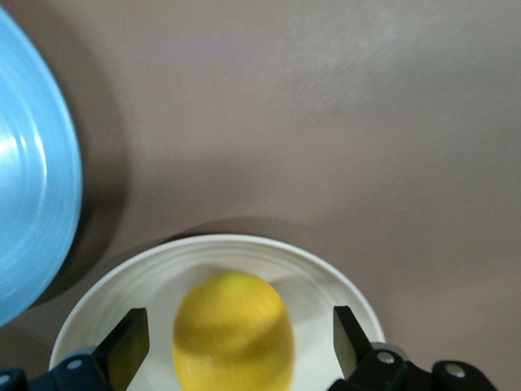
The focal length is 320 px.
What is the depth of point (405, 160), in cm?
18.6
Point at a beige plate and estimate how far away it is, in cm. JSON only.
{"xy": [326, 281], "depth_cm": 18.4}
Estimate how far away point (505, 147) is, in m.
0.188
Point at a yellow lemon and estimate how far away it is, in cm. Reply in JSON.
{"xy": [234, 329], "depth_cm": 15.5}
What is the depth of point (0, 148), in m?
0.160
